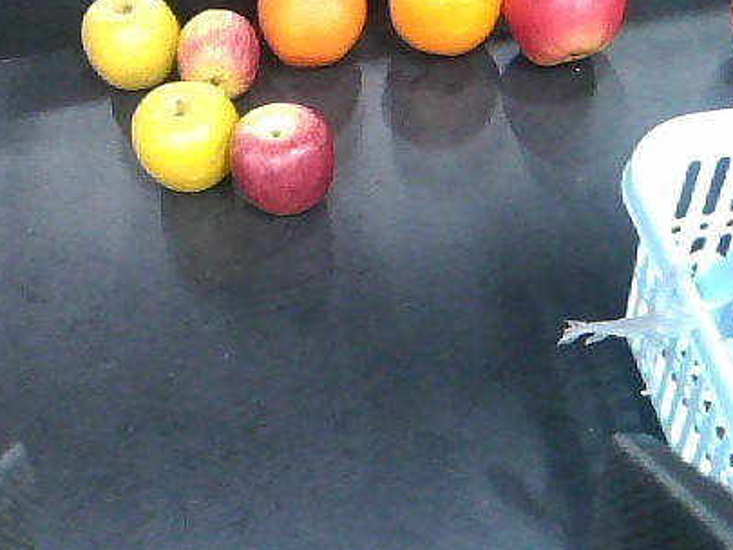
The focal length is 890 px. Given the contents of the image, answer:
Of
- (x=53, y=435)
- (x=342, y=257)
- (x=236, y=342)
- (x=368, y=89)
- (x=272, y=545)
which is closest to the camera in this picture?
(x=272, y=545)

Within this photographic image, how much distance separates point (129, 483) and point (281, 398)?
10.2 centimetres

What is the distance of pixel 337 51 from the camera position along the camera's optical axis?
0.734 metres

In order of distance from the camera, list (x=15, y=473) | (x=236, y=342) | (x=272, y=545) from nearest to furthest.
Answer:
(x=15, y=473)
(x=272, y=545)
(x=236, y=342)

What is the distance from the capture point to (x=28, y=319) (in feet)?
1.965

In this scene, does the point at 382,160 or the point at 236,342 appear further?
the point at 382,160

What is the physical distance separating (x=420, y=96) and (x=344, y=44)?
0.249ft

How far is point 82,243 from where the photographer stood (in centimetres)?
64.1

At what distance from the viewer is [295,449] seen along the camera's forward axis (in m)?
0.531

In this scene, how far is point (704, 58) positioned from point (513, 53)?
0.492ft

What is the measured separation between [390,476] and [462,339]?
10.6 cm

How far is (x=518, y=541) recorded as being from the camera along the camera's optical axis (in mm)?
494

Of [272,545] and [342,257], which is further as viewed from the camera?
[342,257]

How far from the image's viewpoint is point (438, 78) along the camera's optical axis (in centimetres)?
74.3

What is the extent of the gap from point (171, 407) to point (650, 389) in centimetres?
28.5

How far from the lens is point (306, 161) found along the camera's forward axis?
609 mm

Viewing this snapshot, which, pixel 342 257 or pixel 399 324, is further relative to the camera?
pixel 342 257

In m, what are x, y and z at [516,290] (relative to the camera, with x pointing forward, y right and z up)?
(0.601, 0.099, -0.010)

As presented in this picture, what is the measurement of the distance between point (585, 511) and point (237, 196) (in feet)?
1.083

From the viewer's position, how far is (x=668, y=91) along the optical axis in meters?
0.720

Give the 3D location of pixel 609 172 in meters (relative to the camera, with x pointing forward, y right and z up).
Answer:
(0.665, 0.175, 0.074)

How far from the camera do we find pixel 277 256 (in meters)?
0.627

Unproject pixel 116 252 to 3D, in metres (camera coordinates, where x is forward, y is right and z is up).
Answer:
(0.635, -0.179, 0.016)
